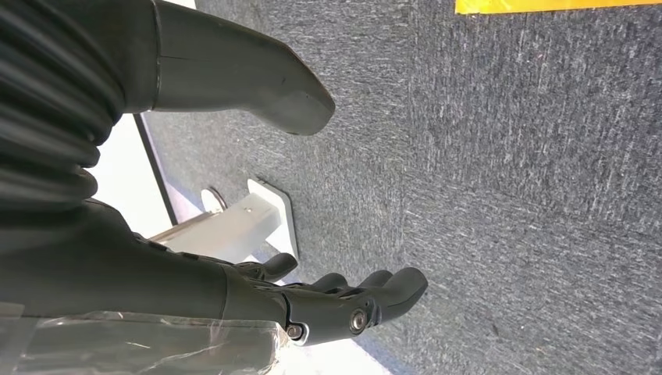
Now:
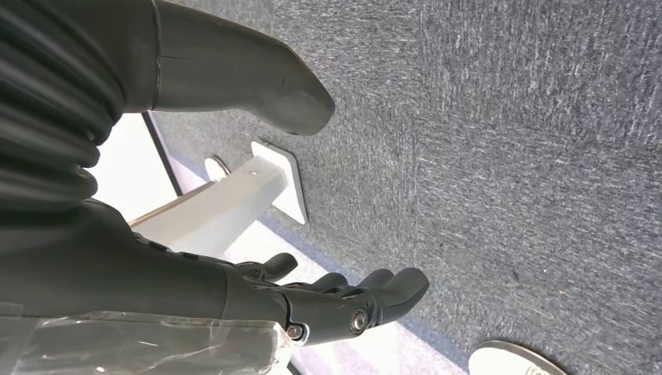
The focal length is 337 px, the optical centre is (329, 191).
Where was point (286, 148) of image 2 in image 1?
[281, 188]
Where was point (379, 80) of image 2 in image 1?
[371, 136]
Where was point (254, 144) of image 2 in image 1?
[250, 181]
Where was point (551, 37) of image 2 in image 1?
[522, 118]
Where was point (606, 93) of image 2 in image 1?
[570, 171]
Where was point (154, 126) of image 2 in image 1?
[153, 153]
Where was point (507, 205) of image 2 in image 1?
[486, 262]
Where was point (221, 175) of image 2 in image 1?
[217, 207]
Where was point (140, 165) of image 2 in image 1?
[137, 190]
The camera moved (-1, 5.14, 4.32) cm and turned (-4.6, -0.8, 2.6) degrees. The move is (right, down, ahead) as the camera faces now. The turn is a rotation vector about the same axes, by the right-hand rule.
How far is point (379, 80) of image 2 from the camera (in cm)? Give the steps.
In image 1: (371, 136)
Lens distortion: small
Corrected for the turn = (371, 136) rotated by (4.6, 0.8, -2.6) degrees = (373, 106)
Disparity in y = 106 − 80 = 26 px
Pixels from centre = 106 − 191 = -85 px
Depth = (focal length × move down − pixels from centre × move ahead) / disparity = (337 × 5.14 − (-85) × 4.32) / 26 = (1732.18 − (-367.2)) / 26 = 2099.38 / 26 = 80.7 cm
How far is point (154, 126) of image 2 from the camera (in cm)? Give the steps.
In image 1: (153, 153)
Lens distortion: small
Corrected for the turn = (153, 153) rotated by (4.6, 0.8, -2.6) degrees = (155, 134)
Disparity in y = 134 − 126 = 8 px, too small to triangulate
Depth by eye ≈ 256.3 cm
